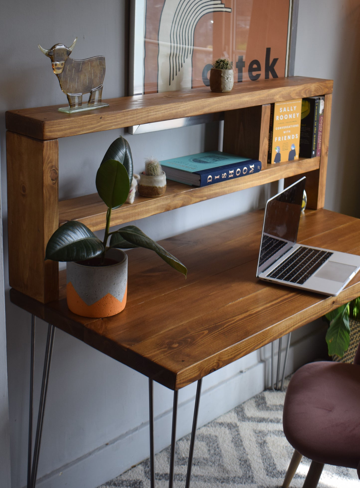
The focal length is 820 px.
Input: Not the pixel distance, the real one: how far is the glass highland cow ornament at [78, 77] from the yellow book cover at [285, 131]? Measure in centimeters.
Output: They're about 85.8 cm apart.
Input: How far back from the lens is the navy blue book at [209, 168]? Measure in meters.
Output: 2.468 m from the camera.
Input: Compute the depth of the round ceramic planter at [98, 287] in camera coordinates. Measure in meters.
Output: 2.077 m.
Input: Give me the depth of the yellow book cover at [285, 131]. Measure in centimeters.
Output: The depth is 269.7 cm.
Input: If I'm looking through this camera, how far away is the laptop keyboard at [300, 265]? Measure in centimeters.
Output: Estimated at 243.9 cm.
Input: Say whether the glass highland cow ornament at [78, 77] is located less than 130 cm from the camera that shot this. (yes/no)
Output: No.
